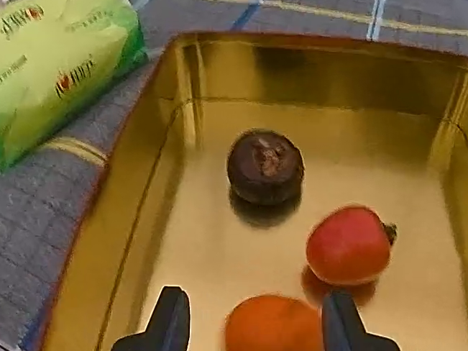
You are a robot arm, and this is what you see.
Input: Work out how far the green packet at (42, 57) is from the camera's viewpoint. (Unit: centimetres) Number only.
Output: 22.4
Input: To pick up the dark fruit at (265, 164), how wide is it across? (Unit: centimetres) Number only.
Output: 3.6
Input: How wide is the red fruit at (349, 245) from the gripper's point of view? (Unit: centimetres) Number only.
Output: 3.2
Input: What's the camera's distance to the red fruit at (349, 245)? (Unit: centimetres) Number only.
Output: 16.7
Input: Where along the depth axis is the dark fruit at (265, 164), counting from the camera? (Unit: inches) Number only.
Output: 8.0
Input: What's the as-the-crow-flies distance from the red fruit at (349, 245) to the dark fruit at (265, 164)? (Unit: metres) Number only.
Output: 0.057
